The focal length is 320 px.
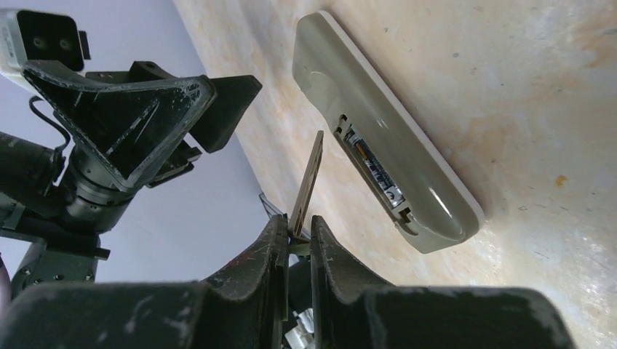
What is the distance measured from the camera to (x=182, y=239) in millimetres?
673

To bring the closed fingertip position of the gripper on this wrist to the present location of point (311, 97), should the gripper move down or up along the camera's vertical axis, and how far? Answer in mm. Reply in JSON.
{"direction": "up", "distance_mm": 64}

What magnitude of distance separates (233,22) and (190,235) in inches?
19.69

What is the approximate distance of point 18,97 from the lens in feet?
1.725

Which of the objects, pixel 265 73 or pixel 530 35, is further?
pixel 265 73

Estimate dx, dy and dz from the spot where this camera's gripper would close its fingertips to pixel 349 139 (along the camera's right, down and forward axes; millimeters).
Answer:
(25, -39, 12)

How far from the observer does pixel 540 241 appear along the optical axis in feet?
0.374

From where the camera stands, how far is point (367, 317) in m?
0.032

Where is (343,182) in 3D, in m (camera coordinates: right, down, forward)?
(0.028, 0.005, 0.255)

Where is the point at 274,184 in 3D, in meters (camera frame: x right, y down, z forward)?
(-0.055, 0.012, 0.511)

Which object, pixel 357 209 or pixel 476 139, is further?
pixel 357 209

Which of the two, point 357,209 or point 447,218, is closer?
point 447,218

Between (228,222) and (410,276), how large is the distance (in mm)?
544

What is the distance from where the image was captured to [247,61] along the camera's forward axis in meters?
0.325

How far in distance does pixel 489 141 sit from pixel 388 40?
5.9 centimetres

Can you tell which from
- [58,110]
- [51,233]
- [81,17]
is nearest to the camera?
[58,110]

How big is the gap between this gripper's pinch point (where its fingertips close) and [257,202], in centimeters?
58.9

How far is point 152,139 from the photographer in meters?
0.195

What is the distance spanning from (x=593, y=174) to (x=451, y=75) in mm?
53

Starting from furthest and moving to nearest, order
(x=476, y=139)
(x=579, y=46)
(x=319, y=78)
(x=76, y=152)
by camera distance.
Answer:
(x=76, y=152), (x=319, y=78), (x=476, y=139), (x=579, y=46)

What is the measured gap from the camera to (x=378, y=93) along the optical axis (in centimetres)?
14.0

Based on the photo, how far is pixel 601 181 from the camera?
0.087 m

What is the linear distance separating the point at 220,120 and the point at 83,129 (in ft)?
0.302

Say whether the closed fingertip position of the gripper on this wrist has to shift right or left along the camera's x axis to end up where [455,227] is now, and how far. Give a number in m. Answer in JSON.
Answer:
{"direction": "right", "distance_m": 0.064}

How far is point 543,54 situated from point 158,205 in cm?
67.7

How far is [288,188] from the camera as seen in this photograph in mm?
441

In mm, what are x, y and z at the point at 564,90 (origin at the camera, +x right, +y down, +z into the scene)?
(69, -23, 84)
